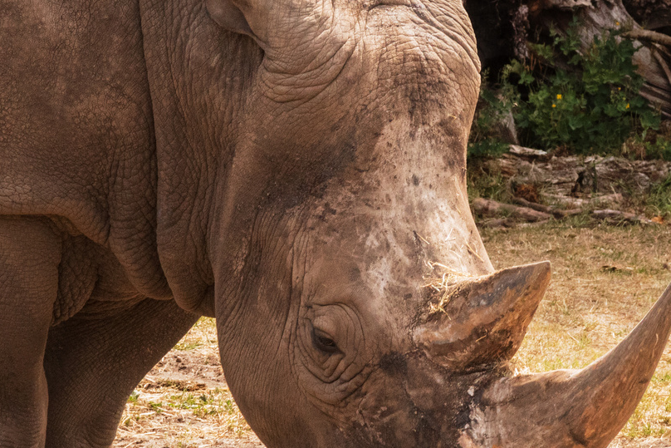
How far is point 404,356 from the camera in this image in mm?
5986

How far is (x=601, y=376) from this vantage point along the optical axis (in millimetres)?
5604

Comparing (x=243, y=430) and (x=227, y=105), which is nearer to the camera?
(x=227, y=105)

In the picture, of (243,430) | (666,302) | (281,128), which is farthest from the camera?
(243,430)

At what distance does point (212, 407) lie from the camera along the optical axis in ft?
39.9

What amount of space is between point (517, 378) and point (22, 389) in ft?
5.95

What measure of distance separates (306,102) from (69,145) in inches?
27.2

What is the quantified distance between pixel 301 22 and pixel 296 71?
11 centimetres

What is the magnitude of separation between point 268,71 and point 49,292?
0.95 metres

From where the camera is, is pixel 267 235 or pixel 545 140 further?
pixel 545 140

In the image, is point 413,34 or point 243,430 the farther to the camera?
point 243,430

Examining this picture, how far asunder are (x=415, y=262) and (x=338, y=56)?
1.83 feet

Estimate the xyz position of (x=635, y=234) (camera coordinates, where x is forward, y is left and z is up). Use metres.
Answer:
(19.06, -1.96, -0.07)

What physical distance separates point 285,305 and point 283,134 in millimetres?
384

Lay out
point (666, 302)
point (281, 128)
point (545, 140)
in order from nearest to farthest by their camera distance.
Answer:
point (666, 302), point (281, 128), point (545, 140)

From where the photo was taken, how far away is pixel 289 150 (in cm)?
655

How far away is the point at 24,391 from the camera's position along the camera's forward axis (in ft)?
23.8

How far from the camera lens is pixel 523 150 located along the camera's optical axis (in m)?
21.6

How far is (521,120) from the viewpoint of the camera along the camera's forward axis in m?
22.6

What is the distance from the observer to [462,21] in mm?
6921

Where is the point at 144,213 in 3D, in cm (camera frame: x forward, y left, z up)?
(710, 46, 3)

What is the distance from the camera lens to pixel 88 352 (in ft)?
27.1

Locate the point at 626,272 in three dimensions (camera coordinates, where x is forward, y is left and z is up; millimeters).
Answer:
(17156, -1712, -283)
